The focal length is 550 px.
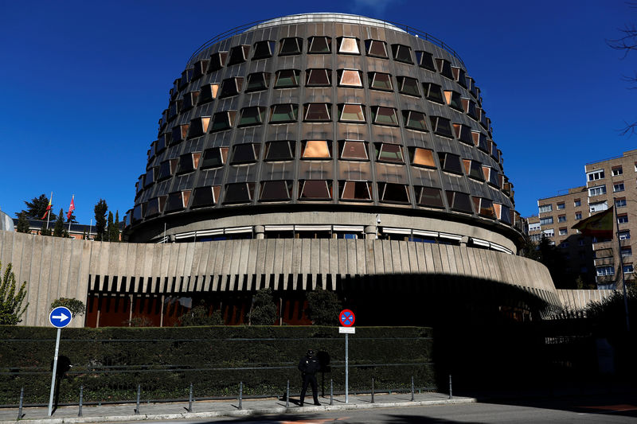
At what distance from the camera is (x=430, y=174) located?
4672 centimetres

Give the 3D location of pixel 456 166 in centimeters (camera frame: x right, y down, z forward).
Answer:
(1213, -399, 4866)

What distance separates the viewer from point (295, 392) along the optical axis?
24.6 metres

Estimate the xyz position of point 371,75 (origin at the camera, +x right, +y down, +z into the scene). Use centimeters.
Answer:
(474, -1226, 4962)

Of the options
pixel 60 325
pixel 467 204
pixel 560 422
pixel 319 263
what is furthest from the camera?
pixel 467 204

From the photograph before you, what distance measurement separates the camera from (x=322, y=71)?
161 ft

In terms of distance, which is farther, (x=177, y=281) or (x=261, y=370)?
(x=177, y=281)

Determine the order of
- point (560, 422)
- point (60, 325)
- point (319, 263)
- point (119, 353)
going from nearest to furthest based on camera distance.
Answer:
point (560, 422) → point (60, 325) → point (119, 353) → point (319, 263)

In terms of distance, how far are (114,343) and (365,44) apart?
37.4 meters

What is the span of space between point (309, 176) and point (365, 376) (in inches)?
851

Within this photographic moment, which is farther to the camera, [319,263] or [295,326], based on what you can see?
[319,263]

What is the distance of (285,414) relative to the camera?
19.9 metres

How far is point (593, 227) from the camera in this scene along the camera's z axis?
41594 millimetres

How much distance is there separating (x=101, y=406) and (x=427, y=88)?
40173 millimetres

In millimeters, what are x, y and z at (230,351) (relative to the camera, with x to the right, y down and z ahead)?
(-3831, 6067, 24125)

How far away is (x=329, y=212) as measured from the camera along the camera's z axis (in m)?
44.1

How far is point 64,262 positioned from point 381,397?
23.2 m

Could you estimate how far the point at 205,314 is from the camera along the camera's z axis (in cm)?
3744

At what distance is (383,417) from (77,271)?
1030 inches

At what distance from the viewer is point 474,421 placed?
16375 mm

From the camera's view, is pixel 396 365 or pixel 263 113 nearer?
pixel 396 365

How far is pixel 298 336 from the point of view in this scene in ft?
83.0

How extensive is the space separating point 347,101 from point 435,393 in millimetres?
28281
